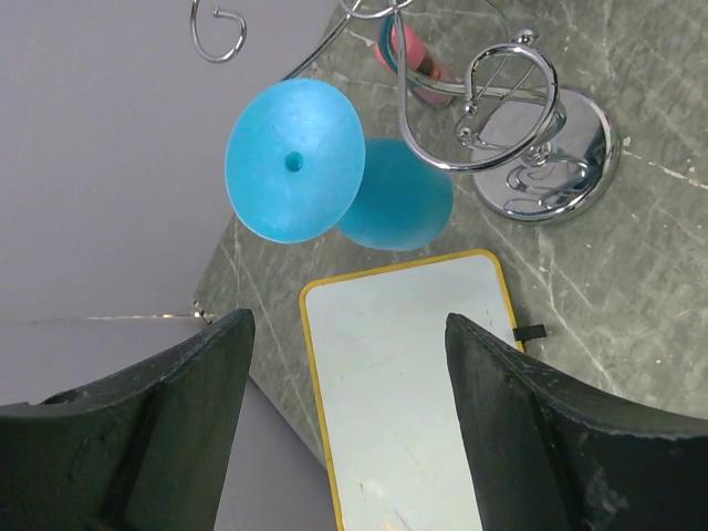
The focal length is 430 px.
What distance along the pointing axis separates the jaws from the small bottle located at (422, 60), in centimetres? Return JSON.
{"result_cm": 36.4}
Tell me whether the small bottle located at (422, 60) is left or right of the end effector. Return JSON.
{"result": "right"}
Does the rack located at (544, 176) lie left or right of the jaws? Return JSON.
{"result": "right"}
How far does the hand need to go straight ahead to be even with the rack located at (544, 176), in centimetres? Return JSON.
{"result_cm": 27.1}
